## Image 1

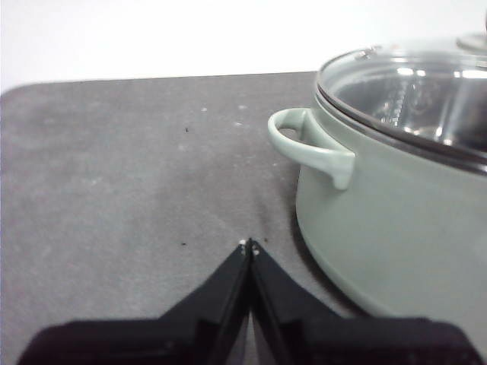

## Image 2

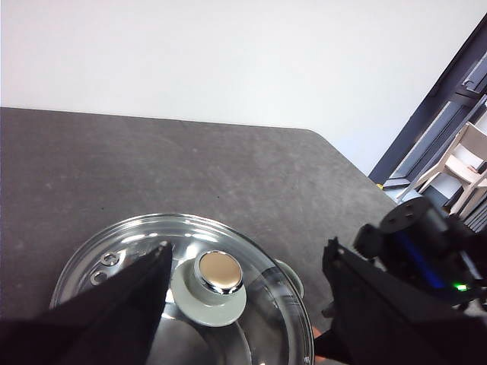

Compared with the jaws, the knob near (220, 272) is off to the left.
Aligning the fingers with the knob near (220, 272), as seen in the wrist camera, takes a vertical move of 10.1 cm down.
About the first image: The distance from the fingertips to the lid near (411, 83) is 27.0 cm.
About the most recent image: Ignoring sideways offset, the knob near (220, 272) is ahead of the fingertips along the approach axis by 13.3 cm.
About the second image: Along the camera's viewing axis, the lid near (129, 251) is 36.7 cm out.
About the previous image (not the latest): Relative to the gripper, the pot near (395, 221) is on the right.
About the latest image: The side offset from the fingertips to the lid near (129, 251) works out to 12.7 cm left.
